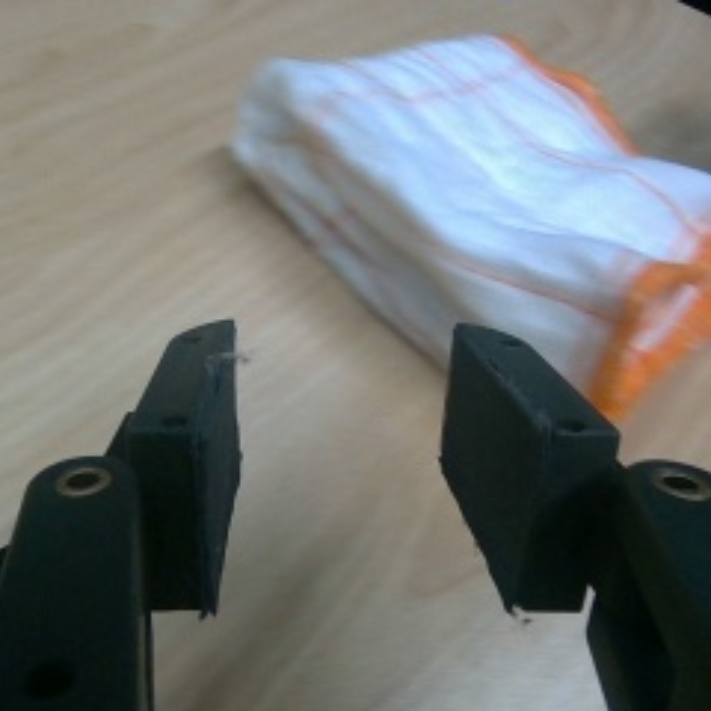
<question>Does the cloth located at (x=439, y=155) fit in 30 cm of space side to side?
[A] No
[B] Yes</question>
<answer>B</answer>
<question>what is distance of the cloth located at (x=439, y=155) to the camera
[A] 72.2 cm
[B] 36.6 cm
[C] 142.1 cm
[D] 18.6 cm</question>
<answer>D</answer>
